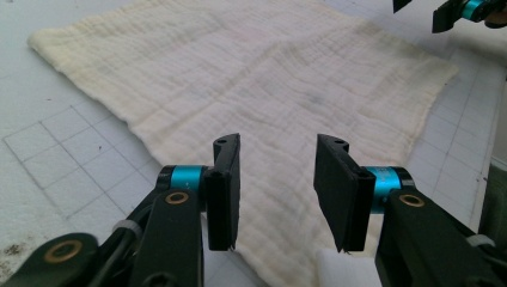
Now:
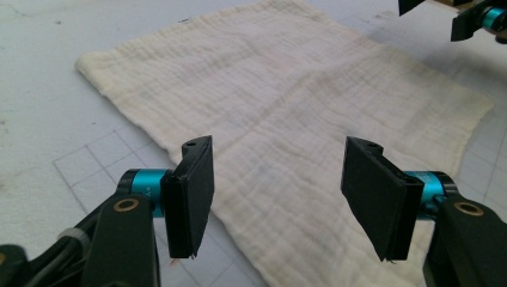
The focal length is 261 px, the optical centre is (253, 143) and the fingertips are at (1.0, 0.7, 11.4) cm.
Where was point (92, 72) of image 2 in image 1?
[46, 49]
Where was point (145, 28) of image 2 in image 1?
[106, 5]
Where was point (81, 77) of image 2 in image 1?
[35, 54]
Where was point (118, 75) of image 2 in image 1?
[76, 52]
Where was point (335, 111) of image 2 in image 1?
[302, 80]
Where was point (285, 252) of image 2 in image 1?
[248, 215]
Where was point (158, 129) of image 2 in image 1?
[117, 102]
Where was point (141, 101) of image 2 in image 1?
[100, 75]
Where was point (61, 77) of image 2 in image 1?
[13, 54]
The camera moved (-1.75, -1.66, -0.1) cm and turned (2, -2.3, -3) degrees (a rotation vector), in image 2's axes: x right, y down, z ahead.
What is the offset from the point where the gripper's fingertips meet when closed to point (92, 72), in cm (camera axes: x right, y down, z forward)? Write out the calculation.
Match in image 1: (46, 49)
Lens distortion: small
With the camera's turn undone = (46, 49) rotated by (-2, 2.3, 3) degrees = (70, 52)
Parallax in x = 70 - 92 = -22 px
Pixels from centre = 70 - 253 = -183 px
Depth = (focal length · move right - pixels from centre · move ahead) / parallax = (261 · (-1.75) - (-183) · (-0.1)) / (-22) = (-456.75 - 18.3) / (-22) = -475.05 / (-22) = 21.6 cm
Right of the camera ≈ -13.5 cm
Down from the camera ≈ -5.9 cm
From the fingertips = (right, down, depth) - fingertips = (-13.5, -5.9, 21.6) - (1.0, 0.7, 11.4) = (-14.5, -6.6, 10.2) cm
Would closing now pinch that exact spot? no
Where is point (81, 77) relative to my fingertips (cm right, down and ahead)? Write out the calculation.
Match in image 1: (35, 54)
Lens distortion: small
With the camera's turn undone = (35, 54) rotated by (-2, 2.3, 3) degrees = (59, 56)
Parallax in x = 59 - 81 = -22 px
Pixels from centre = 59 - 253 = -194 px
Depth = (focal length · move right - pixels from centre · move ahead) / parallax = (261 · (-1.75) - (-194) · (-0.1)) / (-22) = (-456.75 - 19.4) / (-22) = -476.15 / (-22) = 21.6 cm
Right of the camera ≈ -14.4 cm
Down from the camera ≈ -5.6 cm
From the fingertips = (right, down, depth) - fingertips = (-14.4, -5.6, 21.6) - (1.0, 0.7, 11.4) = (-15.4, -6.3, 10.2) cm
Would closing now pinch that exact spot? no
